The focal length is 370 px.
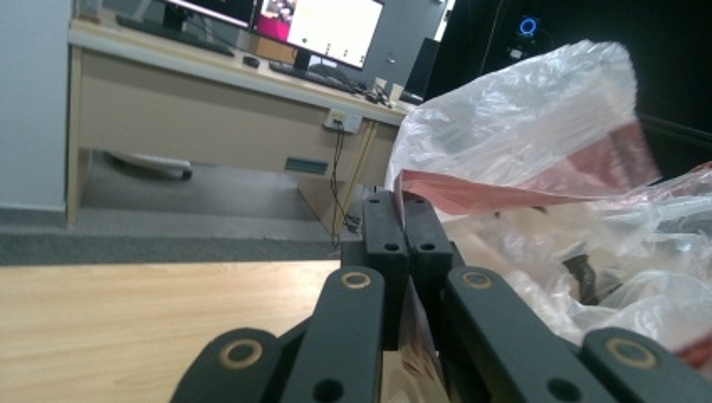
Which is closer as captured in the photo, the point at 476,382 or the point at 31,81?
the point at 476,382

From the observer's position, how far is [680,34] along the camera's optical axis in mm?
1030

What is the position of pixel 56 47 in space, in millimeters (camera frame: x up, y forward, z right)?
(463, 1091, -907)

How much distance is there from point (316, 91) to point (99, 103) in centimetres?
79.0

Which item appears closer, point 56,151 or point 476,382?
point 476,382

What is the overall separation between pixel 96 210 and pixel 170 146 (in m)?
0.430

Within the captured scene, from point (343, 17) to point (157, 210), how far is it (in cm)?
126.1

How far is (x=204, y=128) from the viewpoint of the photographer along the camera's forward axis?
142.4 cm

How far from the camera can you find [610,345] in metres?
0.056

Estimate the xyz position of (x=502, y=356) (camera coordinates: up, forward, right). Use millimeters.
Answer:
(-23, 53, 21)

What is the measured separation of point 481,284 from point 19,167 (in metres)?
1.603

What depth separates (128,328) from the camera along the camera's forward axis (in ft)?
1.313

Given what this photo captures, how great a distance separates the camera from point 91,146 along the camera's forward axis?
129.2cm

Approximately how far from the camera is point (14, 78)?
42.54 inches

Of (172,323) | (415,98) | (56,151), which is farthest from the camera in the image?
(415,98)

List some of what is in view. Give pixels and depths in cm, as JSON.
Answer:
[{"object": "bag", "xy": [536, 126], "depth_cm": 16.4}]

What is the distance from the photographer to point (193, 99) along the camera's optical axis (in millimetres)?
1356

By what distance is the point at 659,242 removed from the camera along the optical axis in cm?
16.4
